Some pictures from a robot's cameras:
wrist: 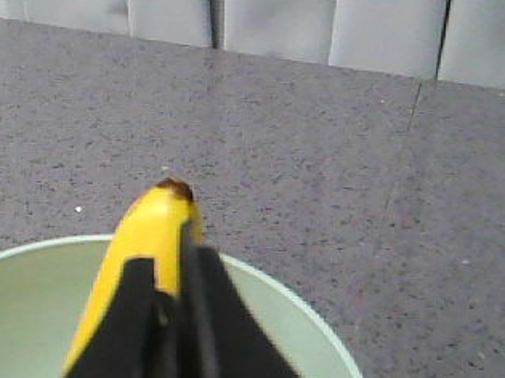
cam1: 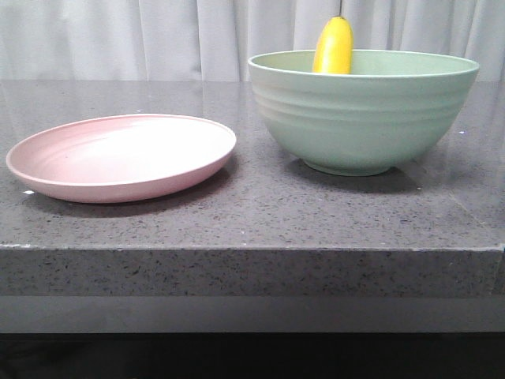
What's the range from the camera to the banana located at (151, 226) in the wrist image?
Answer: 14.0 cm
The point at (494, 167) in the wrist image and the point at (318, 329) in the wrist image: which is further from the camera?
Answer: the point at (494, 167) in the wrist image
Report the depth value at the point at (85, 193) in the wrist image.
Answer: 53.8 cm
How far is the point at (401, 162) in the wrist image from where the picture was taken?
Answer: 58.2 cm
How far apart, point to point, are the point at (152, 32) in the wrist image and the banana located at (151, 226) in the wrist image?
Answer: 61.5 cm
